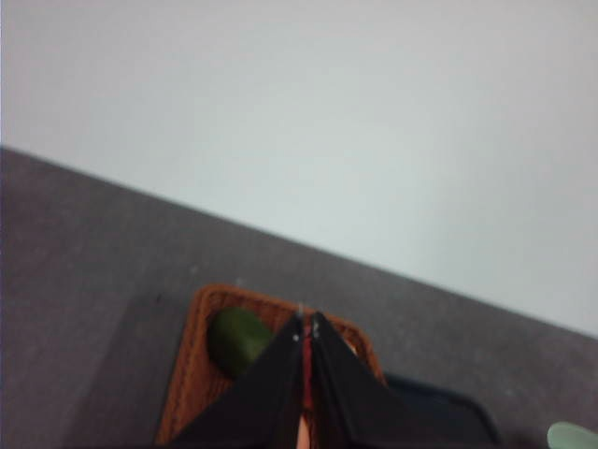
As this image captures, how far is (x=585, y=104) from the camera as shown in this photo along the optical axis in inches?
29.75

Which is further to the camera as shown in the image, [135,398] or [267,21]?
[267,21]

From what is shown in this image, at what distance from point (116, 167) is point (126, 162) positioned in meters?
0.020

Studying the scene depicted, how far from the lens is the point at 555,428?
49.0 cm

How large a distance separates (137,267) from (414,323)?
43.6 cm

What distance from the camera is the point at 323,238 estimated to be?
811 millimetres

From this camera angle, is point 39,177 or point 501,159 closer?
point 39,177

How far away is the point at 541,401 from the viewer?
637 mm

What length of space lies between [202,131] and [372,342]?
428mm

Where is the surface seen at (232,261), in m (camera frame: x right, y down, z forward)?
(-0.118, 0.057, 0.637)

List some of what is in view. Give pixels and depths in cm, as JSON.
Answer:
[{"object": "dark green fruit", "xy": [238, 340], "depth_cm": 39.4}, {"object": "basket", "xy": [192, 379], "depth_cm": 32.7}]

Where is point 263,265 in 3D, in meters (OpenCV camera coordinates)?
(-0.076, 0.065, 0.667)

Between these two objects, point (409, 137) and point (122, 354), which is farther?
point (409, 137)

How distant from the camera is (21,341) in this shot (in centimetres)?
36.9

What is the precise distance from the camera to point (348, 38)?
0.667 m

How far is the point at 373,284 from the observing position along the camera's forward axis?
769mm

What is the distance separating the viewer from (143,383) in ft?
1.252

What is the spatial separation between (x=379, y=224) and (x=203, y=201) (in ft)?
1.085
